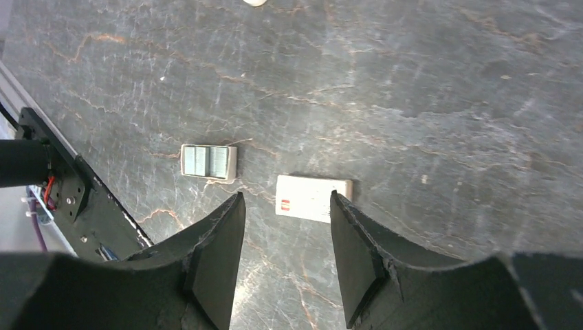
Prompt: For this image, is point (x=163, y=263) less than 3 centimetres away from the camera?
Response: No.

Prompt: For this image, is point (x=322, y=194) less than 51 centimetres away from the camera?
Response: Yes.

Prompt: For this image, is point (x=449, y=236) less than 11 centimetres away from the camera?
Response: No.

